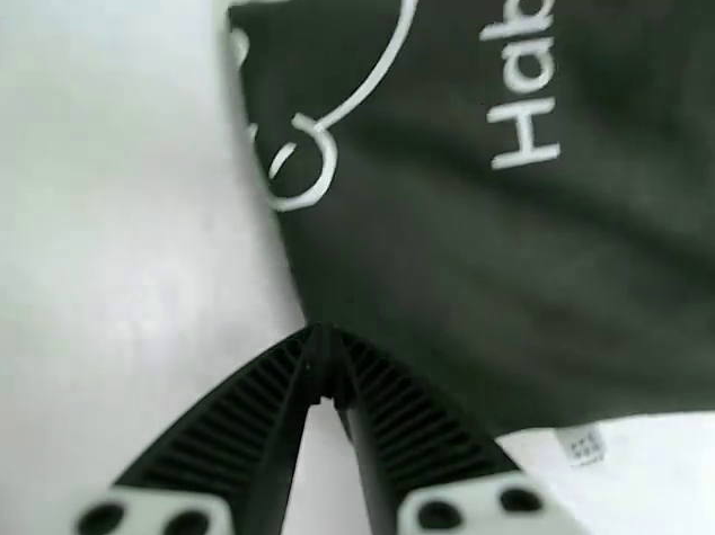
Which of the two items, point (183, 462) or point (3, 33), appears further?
point (3, 33)

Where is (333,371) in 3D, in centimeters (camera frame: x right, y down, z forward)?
(-0.6, 2.5, 12.2)

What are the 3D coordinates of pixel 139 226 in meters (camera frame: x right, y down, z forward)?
(-0.073, -0.014, 0.170)

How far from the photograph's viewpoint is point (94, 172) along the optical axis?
0.537 feet

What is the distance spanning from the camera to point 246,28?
144 mm

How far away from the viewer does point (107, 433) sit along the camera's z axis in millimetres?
200

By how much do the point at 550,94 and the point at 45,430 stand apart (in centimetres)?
21.7

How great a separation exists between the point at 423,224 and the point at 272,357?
2.63 inches

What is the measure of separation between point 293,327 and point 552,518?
124 mm

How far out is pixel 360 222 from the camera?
15.7 centimetres

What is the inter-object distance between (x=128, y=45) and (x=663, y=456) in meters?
0.25

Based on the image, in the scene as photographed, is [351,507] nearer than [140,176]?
No

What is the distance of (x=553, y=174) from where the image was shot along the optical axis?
153 millimetres

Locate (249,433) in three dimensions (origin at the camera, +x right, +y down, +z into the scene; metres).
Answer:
(-0.020, 0.030, 0.094)

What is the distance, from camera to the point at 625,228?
15.9 centimetres

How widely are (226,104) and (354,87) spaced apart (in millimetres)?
41

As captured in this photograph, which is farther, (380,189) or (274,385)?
(380,189)

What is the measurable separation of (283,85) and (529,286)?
9.8 centimetres

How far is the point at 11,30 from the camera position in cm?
14.9

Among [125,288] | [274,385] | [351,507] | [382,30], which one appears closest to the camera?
[274,385]

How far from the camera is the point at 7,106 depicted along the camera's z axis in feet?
0.51

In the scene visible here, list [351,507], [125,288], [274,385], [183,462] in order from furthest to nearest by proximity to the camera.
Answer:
1. [351,507]
2. [125,288]
3. [274,385]
4. [183,462]

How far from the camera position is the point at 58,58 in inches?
5.97
